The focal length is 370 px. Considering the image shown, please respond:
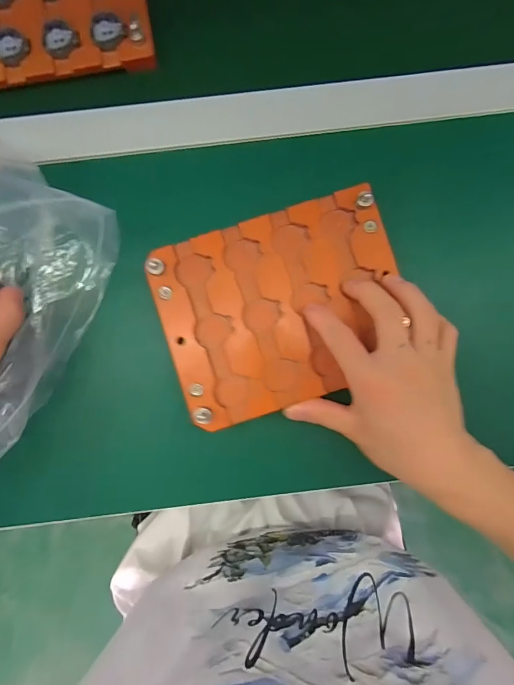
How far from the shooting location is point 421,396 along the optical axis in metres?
0.259

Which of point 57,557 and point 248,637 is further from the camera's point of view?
point 57,557

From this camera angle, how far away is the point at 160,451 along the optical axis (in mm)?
323

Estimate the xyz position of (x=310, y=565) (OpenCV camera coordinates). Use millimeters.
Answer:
(45, 189, 314)

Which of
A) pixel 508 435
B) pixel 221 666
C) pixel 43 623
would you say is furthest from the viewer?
pixel 43 623

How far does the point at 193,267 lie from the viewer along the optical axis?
0.298 meters

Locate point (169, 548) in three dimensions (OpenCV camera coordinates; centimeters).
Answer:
(-8.8, 20.8, 37.6)

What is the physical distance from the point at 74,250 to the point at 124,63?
0.168 meters

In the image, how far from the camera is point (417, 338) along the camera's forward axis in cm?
26.2

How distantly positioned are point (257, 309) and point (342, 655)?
24.1 centimetres

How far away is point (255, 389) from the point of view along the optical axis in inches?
11.68

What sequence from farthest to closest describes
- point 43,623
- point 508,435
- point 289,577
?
point 43,623 > point 508,435 > point 289,577

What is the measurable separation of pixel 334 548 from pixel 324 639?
0.078m

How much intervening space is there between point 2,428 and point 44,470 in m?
0.050

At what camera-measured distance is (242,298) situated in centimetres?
29.8

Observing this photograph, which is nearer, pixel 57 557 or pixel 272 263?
pixel 272 263

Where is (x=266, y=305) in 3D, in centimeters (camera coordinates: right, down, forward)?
(0.7, -3.0, 29.7)

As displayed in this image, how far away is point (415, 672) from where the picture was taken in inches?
8.73

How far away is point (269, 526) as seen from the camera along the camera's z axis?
0.382 meters

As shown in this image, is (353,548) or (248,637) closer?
(248,637)

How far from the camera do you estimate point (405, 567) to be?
0.290 m

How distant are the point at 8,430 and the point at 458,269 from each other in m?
0.590

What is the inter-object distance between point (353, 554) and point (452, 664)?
0.323ft
